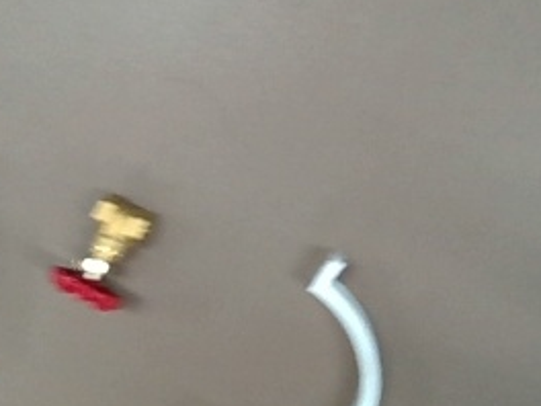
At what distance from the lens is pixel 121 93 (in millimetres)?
548

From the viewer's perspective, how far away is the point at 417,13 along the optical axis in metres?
0.52

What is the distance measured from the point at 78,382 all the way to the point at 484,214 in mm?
315

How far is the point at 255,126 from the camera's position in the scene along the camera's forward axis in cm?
54.4

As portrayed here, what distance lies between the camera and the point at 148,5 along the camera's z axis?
537 millimetres

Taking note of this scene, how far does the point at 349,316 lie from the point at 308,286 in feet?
0.13

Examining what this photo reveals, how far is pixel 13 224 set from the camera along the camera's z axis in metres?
0.57

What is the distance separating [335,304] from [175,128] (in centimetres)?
16.2

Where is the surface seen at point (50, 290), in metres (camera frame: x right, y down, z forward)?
(-0.161, 0.064, 0.575)

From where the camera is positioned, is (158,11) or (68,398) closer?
(158,11)

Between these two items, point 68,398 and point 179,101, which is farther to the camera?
point 68,398

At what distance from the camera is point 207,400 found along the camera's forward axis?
577 millimetres

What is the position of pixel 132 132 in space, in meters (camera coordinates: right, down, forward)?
(-0.097, -0.049, 0.552)

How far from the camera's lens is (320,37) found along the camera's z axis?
1.741 ft

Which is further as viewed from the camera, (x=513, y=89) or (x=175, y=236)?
(x=175, y=236)

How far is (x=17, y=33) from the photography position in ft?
1.80

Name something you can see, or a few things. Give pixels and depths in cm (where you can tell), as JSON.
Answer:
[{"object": "white half-ring clip", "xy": [367, 382]}, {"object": "red handle", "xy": [87, 290], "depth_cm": 52.7}]

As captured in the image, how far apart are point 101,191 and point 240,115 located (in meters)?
0.11
